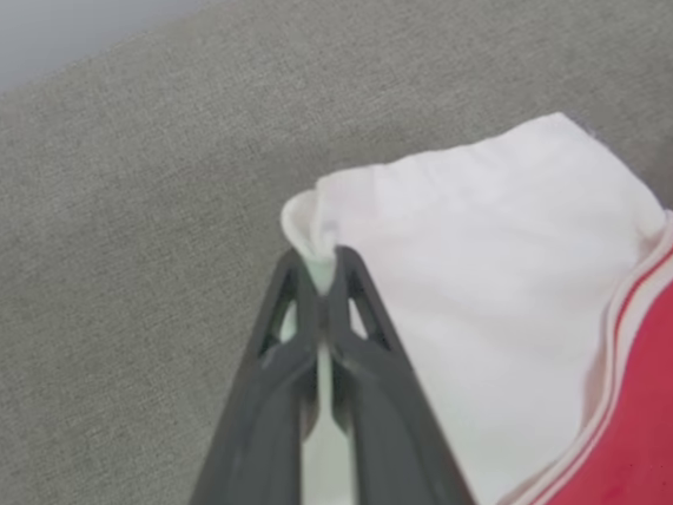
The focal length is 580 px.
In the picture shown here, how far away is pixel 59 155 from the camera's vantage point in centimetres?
27.6

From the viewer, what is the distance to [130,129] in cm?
28.0

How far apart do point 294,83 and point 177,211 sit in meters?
0.089

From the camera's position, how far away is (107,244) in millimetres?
263

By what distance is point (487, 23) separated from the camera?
0.305 metres

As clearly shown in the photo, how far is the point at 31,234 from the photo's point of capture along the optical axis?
264 millimetres

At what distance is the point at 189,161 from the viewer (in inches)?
10.85

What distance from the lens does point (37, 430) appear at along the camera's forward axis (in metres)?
0.242

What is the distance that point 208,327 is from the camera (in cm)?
25.4

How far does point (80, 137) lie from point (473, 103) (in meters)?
0.198

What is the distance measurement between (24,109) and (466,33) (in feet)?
0.772

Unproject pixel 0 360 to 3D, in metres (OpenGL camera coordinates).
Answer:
(-0.143, -0.046, -0.249)

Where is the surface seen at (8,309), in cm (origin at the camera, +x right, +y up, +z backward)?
(-14.4, -2.5, -25.5)

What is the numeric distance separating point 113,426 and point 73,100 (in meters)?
0.159
